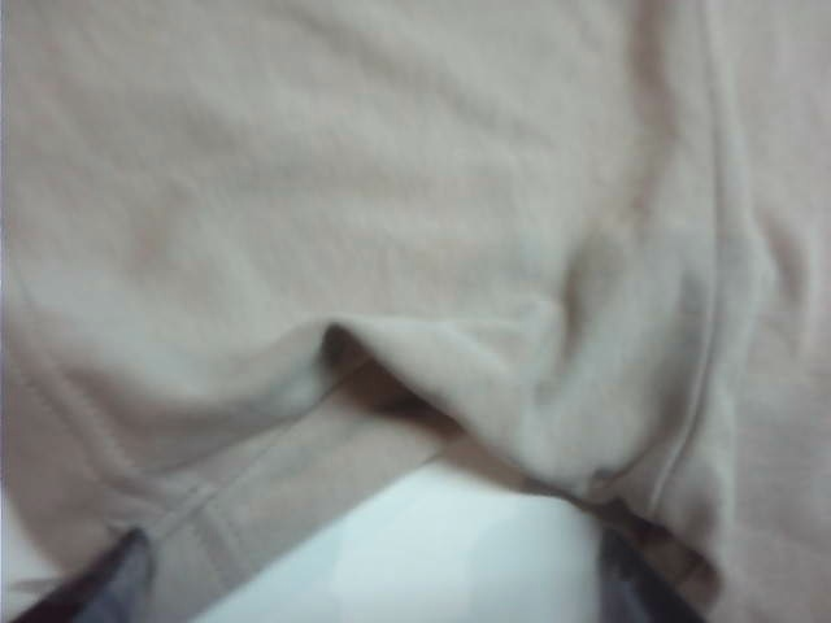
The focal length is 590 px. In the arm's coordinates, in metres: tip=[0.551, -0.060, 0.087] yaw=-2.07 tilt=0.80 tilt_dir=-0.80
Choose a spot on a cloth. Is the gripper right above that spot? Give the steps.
Cloth: pixel (316, 232)
Spot straight below the gripper: (335, 526)
Gap right in the picture ≈ -0.009 m
Gap up in the picture ≈ 0.065 m
Picture right, in the arm's axes = (cos(yaw), sin(yaw)) = (cos(-2.07), sin(-2.07)) = (-0.479, -0.878)
Picture up, in the arm's axes = (-sin(yaw), cos(yaw)) = (0.878, -0.479)
Move = gap right × picture right + gap up × picture up = -0.009 × (-0.479, -0.878) + 0.065 × (0.878, -0.479) = (0.061, -0.023) m
Target = tip + move = (0.551, -0.060) + (0.061, -0.023) = (0.612, -0.083) m
Length of the move = √(0.061² + (-0.023)²) = 0.065 m
Lined up (within 0.02 m)? 0.065 ≥ 0.02, so no
